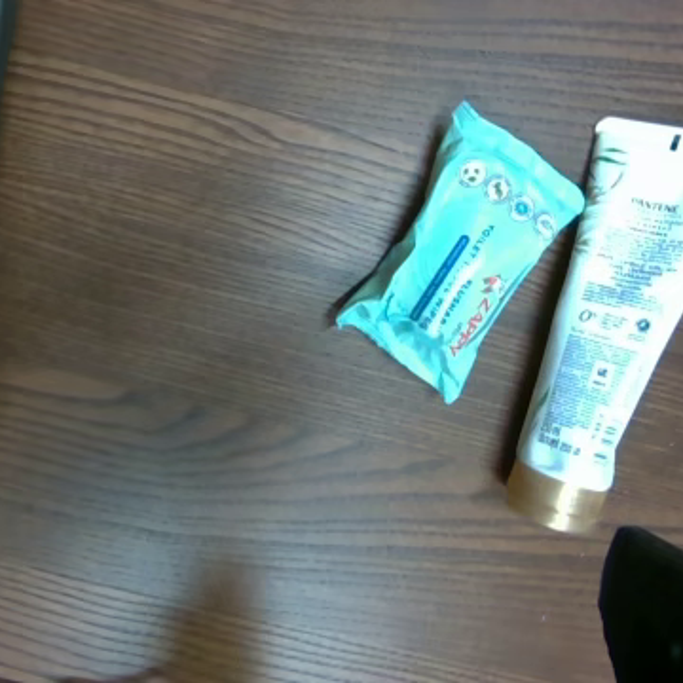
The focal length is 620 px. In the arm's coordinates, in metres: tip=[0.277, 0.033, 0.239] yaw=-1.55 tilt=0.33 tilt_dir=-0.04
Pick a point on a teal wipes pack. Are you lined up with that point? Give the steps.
Teal wipes pack: pixel (503, 202)
Where the gripper would land: (257, 346)
Gap right in the image ≈ 0.122 m
Gap up in the image ≈ 0.077 m
Image right, in the arm's axes = (cos(yaw), sin(yaw)) = (cos(-1.55), sin(-1.55)) = (0.021, -1.000)
Image up, in the arm's axes = (-sin(yaw), cos(yaw)) = (1.000, 0.021)
Move = gap right * image right + gap up * image up = 0.122 * (0.021, -1.000) + 0.077 * (1.000, 0.021) = (0.080, -0.120) m
Goal = tip + move = (0.277, 0.033) + (0.080, -0.120) = (0.357, -0.087) m
Length of the move = sqrt(0.080^2 + (-0.120)^2) = 0.144 m
Lined up (within 0.02 m)? 0.144 >= 0.02, so no
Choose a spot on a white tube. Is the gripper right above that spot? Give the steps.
White tube: pixel (672, 173)
Where the gripper would land: (257, 346)
Gap right in the image ≈ 0.215 m
Gap up in the image ≈ 0.095 m
Image right, in the arm's axes = (cos(yaw), sin(yaw)) = (cos(-1.55), sin(-1.55)) = (0.021, -1.000)
Image up, in the arm's axes = (-sin(yaw), cos(yaw)) = (1.000, 0.021)
Move = gap right * image right + gap up * image up = 0.215 * (0.021, -1.000) + 0.095 * (1.000, 0.021) = (0.100, -0.213) m
Goal = tip + move = (0.277, 0.033) + (0.100, -0.213) = (0.377, -0.180) m
Length of the move = sqrt(0.100^2 + (-0.213)^2) = 0.235 m
Lined up (within 0.02 m)? 0.235 >= 0.02, so no
